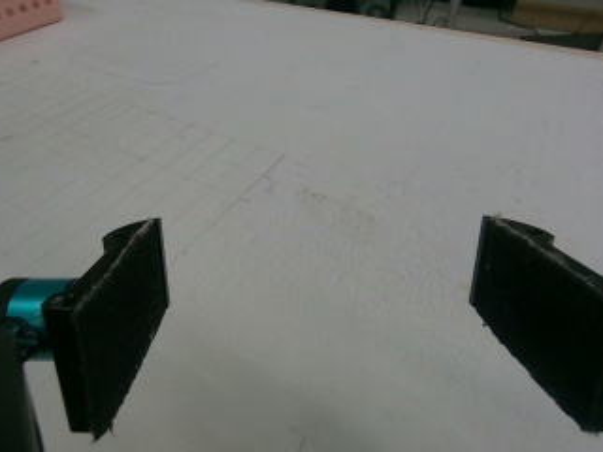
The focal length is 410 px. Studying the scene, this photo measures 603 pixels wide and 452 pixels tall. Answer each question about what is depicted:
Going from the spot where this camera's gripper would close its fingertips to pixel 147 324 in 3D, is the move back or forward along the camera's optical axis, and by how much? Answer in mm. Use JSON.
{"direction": "back", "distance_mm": 26}

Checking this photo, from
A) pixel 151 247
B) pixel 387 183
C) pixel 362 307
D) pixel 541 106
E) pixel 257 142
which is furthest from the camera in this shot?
pixel 541 106

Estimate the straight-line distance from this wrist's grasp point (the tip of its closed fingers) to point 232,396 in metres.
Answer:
0.073

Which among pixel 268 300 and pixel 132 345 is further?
pixel 268 300

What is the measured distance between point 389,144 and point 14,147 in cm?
25.4

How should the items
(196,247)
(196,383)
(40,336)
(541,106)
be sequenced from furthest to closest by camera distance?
(541,106) → (196,247) → (196,383) → (40,336)

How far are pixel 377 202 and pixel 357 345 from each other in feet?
0.293

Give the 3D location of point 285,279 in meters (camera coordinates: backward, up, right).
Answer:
(-0.189, -0.025, -0.008)

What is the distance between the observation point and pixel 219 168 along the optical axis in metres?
0.250

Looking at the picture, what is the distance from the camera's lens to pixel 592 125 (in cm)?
28.8

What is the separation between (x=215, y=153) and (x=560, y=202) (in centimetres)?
20.2

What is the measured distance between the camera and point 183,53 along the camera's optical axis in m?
0.383

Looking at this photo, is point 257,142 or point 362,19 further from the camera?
point 362,19

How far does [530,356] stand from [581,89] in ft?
1.055

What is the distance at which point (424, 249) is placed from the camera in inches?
8.02

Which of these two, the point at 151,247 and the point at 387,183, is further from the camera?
the point at 387,183

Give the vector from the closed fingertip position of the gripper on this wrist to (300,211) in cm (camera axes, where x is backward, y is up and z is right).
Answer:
(-11.0, 1.4, -0.3)

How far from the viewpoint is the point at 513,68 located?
0.353 meters

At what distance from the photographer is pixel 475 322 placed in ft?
0.571

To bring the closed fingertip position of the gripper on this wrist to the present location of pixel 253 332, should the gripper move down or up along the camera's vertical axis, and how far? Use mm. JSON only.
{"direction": "down", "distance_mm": 38}

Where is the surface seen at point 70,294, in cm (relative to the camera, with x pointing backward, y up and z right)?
(-6.3, -1.1, -3.7)

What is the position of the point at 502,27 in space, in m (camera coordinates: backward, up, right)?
(-2.185, 1.037, 1.042)

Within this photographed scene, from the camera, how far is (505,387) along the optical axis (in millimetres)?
155

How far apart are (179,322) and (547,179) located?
0.712 feet

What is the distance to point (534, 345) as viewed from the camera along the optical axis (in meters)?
0.083

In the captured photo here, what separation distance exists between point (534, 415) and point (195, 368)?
124 mm

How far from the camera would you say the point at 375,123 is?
0.289 metres
